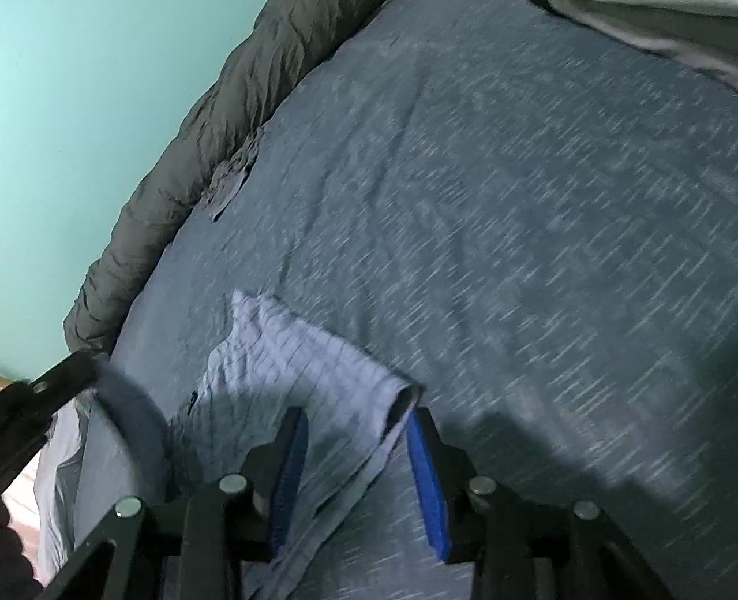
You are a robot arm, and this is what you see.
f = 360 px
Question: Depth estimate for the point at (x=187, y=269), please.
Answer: 64.2 centimetres.

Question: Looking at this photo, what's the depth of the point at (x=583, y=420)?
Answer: 9.9 centimetres.

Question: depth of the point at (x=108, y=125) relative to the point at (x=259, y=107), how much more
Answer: 12.3 centimetres.

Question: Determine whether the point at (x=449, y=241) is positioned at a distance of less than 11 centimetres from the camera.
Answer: No.

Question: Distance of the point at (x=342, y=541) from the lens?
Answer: 15.3 centimetres.

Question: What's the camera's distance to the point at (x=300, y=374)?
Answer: 24.1 centimetres.

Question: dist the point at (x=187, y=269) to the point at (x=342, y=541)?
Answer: 63.0 centimetres.

